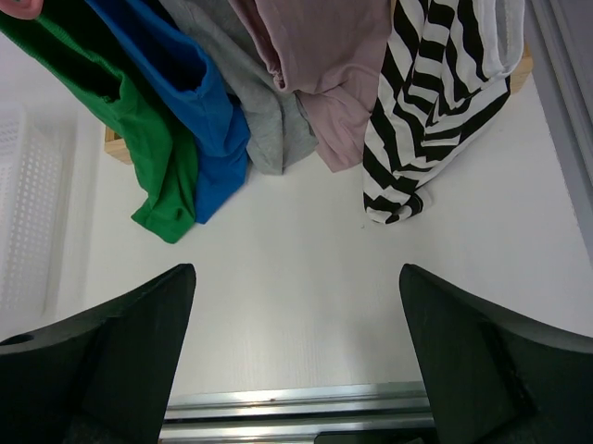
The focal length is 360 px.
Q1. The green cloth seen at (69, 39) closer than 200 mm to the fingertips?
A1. no

